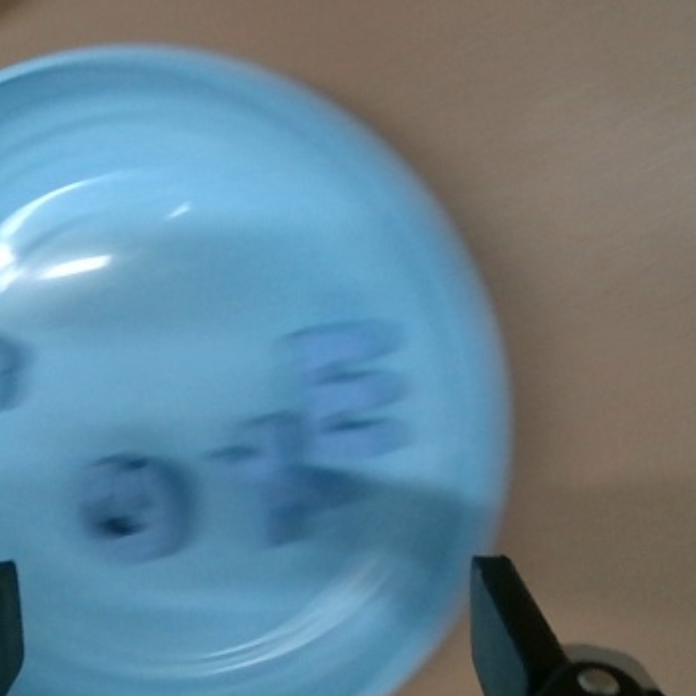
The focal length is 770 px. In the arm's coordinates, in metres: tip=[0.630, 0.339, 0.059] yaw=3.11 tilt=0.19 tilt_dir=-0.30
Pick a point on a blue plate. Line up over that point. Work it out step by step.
Blue plate: at (141, 336)
Where the gripper would land: (294, 486)
Gap right in the picture ~ -0.045 m
Gap up in the picture ~ 0.043 m
Picture right, in the arm's axes = (cos(yaw), sin(yaw)) = (cos(3.11), sin(3.11)) = (-1.000, 0.032)
Picture up, in the arm's axes = (-sin(yaw), cos(yaw)) = (-0.032, -1.000)
Move = gap right * picture right + gap up * picture up = -0.045 * (-1.000, 0.032) + 0.043 * (-0.032, -1.000) = (0.044, -0.044) m
Target = tip + move = (0.630, 0.339) + (0.044, -0.044) = (0.674, 0.295) m
Distance to move = sqrt(0.044**2 + (-0.044)**2) = 0.062 m
Lined up to begin with (within 0.02 m)? 0.062 >= 0.02, so no
